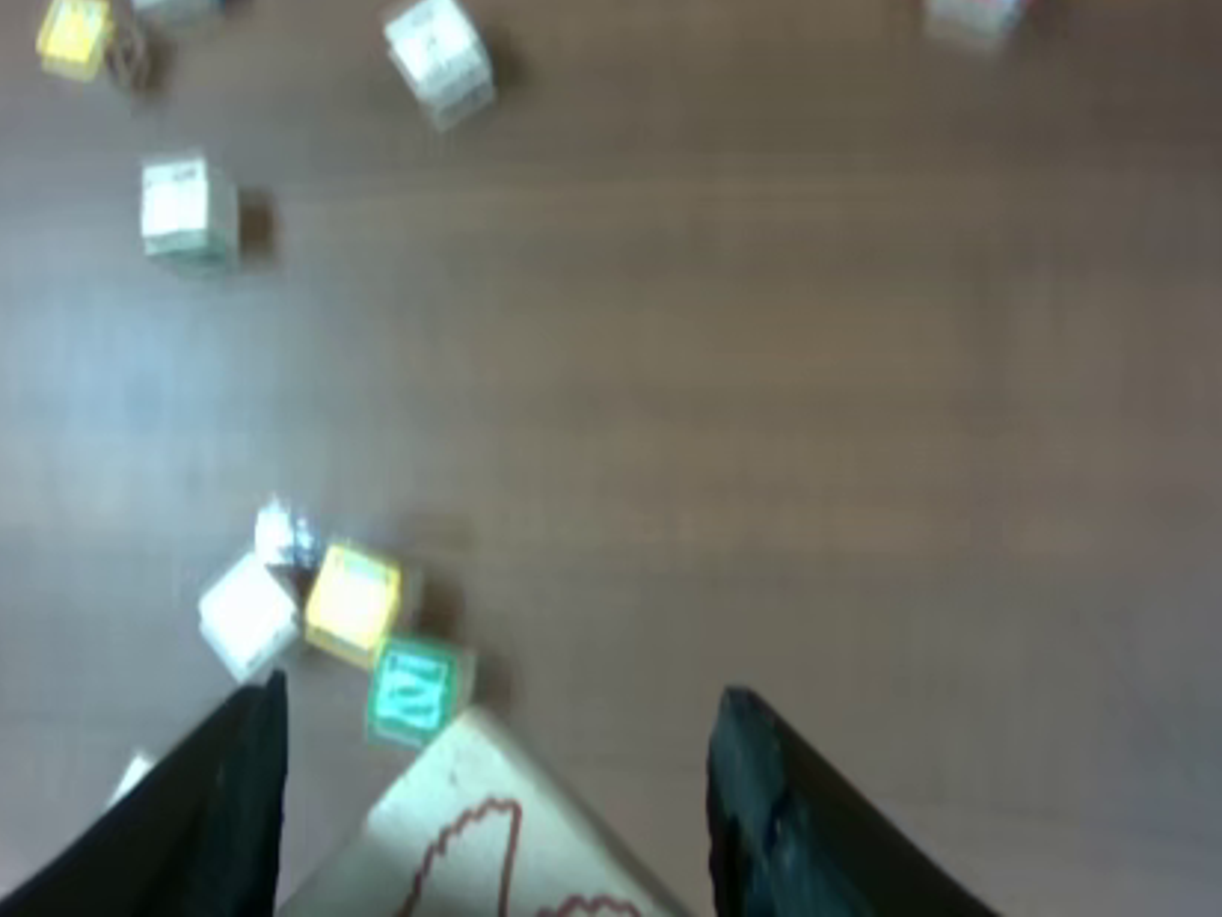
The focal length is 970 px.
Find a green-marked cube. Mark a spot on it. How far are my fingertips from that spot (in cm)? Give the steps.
Where the fingertips would meet: at (498, 735), depth ≈ 9.5 cm
Green-marked cube: at (422, 678), depth ≈ 33.2 cm
Forward = object depth - fingertip depth = 33.2 - 9.5 = 23.7 cm
Right of the fingertips ≈ -2.7 cm
Down from the fingertips ≈ 6.8 cm
Straight-line distance = sqrt(forward^2 + right^2 + down^2) = sqrt(23.7^2 + (-2.7)^2 + 6.8^2) = 24.8 cm
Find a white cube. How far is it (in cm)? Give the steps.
Location: (440, 54)
Edge pixels: (407, 0), (476, 111)
Apparent size = sqrt((476 - 407)^2 + (111 - 0)^2) = 131 px
Actual size ≈ 5.2 cm
Depth = focal length * actual size / apparent size = 970 * 5.2 / 131 = 38.5 cm
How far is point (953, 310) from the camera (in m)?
0.347
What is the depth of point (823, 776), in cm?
7.3
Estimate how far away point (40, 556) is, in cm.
40.7
